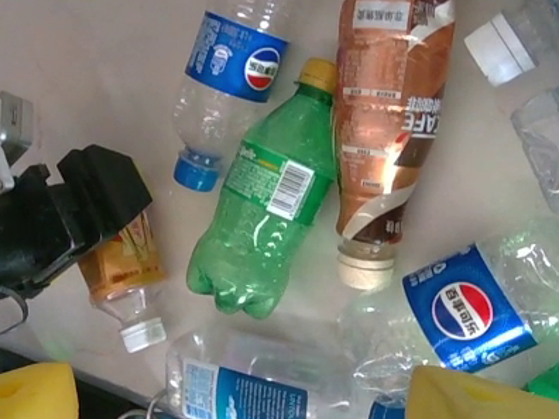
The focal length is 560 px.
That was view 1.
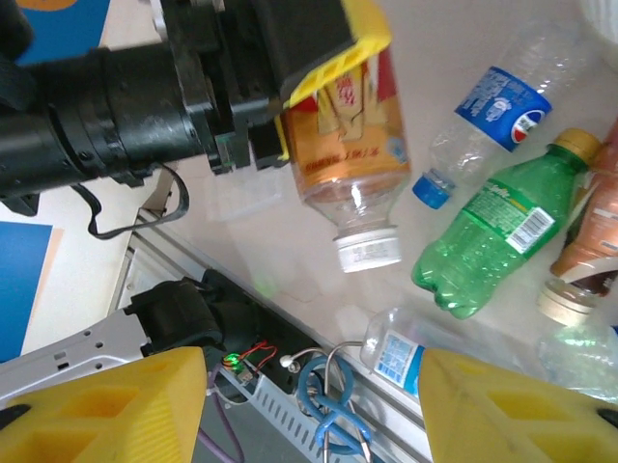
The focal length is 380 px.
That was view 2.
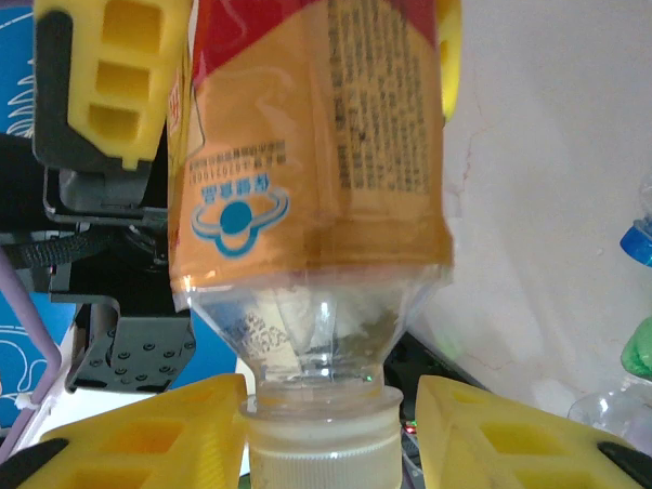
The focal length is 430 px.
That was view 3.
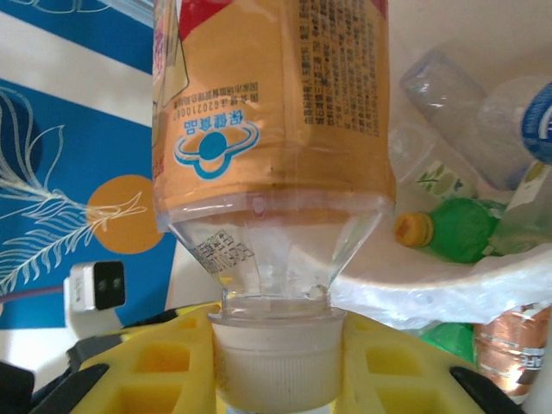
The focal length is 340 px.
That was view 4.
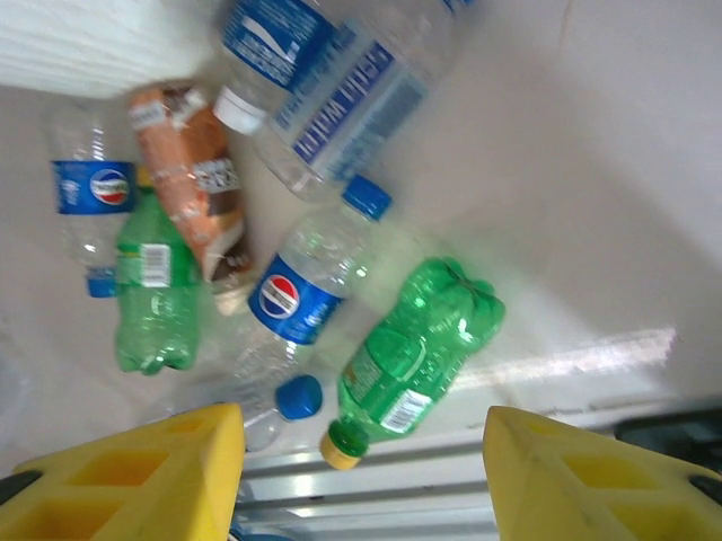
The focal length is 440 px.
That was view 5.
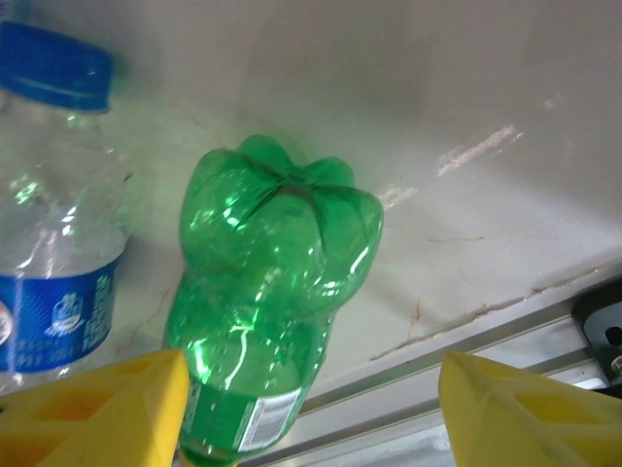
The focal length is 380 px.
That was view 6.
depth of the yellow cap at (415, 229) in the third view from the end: 292 mm
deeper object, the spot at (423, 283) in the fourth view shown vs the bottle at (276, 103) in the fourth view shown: the spot at (423, 283) in the fourth view shown
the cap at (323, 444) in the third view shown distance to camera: 71 mm
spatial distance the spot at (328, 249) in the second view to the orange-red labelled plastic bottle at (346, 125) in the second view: 258 mm
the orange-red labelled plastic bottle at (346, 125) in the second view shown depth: 168 mm
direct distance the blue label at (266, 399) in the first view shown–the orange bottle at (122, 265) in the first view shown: 141 mm
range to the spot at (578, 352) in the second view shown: 237 mm
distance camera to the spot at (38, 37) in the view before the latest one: 210 mm
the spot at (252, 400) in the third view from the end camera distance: 70 mm
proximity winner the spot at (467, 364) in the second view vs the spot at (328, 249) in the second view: the spot at (467, 364) in the second view
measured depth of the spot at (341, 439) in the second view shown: 362 mm
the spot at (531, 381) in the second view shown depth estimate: 73 mm
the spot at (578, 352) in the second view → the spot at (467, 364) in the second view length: 212 mm
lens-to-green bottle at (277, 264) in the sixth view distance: 106 mm
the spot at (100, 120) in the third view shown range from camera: 93 mm
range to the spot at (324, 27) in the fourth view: 73 mm
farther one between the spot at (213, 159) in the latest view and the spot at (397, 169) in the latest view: the spot at (397, 169) in the latest view
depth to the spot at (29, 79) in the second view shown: 150 mm
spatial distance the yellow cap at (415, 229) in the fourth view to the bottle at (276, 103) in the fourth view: 256 mm
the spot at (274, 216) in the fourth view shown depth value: 71 mm
